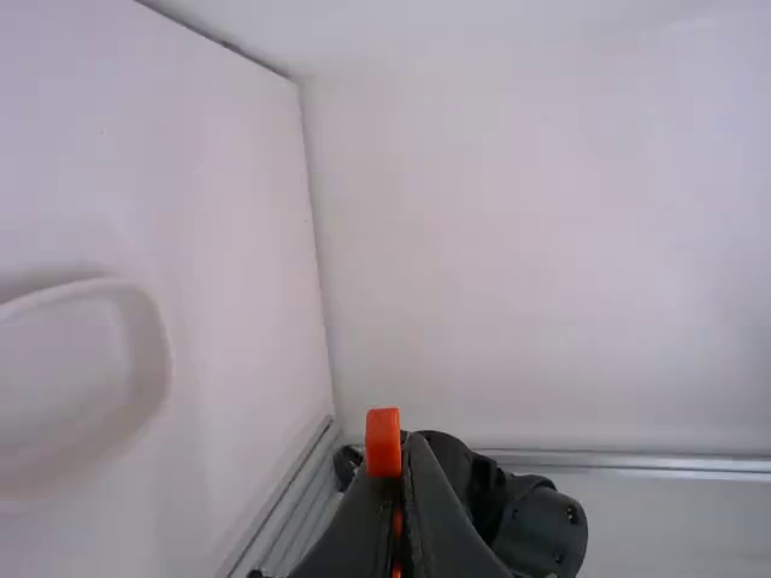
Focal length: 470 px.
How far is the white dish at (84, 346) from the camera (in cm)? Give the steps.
Physical span: about 15.1 cm
Opposite edges: (84, 281), (84, 473)
Apparent span = 473 - 281 = 192 px
Distance = focal length * physical span / apparent span = 470 * 15.1 / 192 = 37.0 cm
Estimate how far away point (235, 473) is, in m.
0.635
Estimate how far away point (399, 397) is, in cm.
101.5
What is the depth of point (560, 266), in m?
0.901
